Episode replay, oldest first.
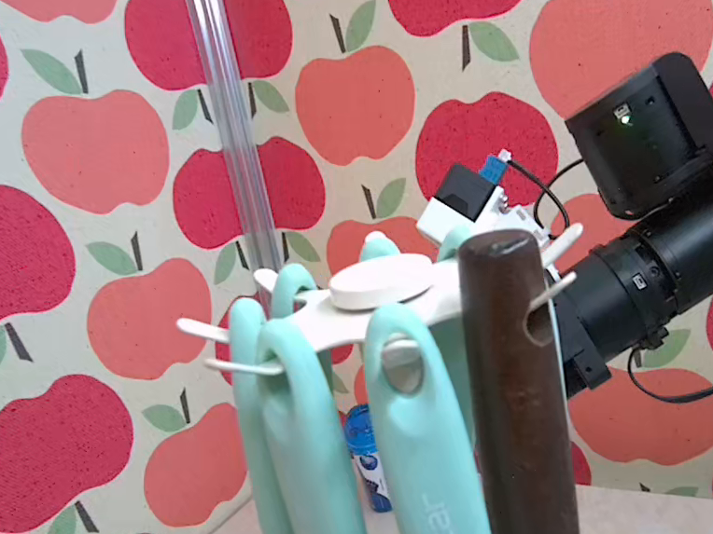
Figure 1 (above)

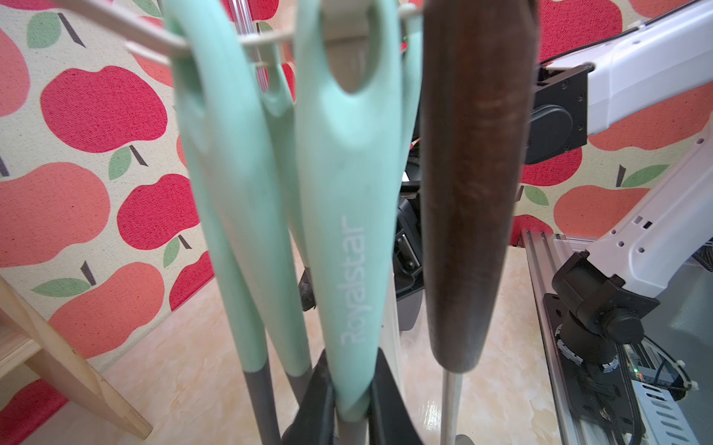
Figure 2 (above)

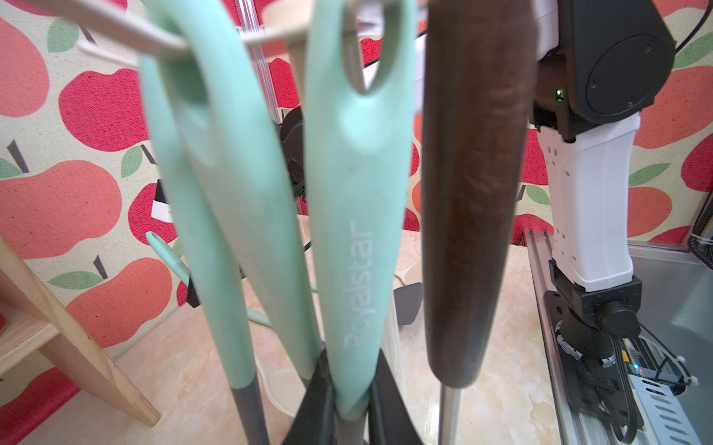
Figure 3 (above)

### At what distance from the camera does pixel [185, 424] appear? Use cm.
36.4cm.

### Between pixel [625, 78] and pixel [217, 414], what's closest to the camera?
Pixel [625, 78].

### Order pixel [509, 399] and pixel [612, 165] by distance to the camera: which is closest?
Pixel [612, 165].

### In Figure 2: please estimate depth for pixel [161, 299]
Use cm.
55.2cm.

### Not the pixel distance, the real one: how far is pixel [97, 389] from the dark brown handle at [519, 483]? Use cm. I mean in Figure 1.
71.8cm.

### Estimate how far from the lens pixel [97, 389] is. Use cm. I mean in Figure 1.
75.8cm.

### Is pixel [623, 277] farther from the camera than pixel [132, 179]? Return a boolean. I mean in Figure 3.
False

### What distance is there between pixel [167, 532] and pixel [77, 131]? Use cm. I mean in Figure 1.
46.9cm.

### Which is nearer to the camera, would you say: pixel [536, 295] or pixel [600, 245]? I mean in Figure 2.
Pixel [600, 245].

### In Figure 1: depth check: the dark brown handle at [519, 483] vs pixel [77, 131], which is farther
Pixel [77, 131].

